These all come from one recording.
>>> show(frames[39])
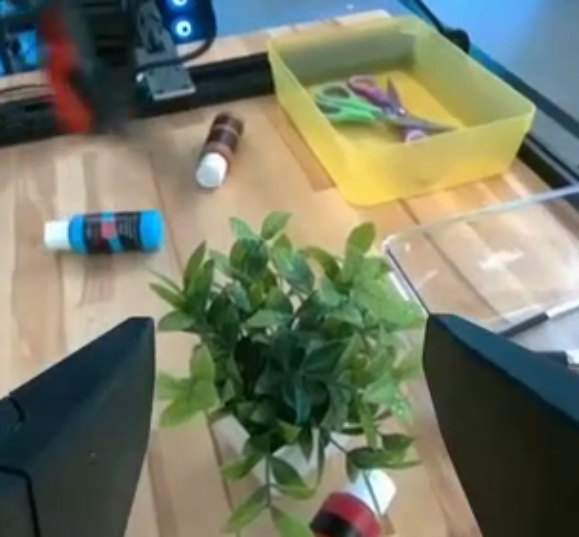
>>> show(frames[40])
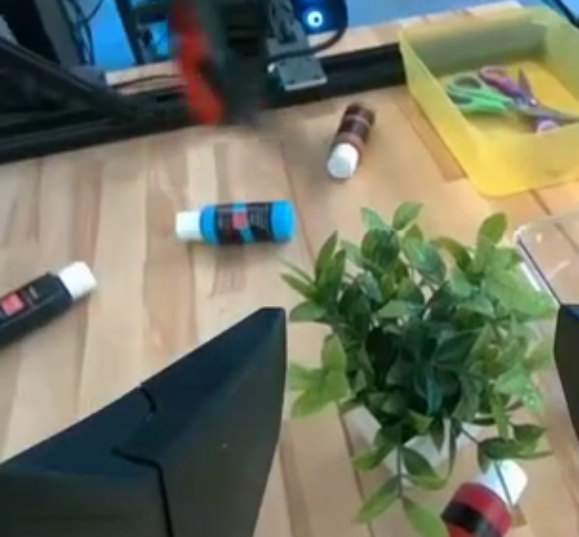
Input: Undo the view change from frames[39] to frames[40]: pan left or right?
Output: Right.
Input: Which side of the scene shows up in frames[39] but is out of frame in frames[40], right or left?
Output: Right.
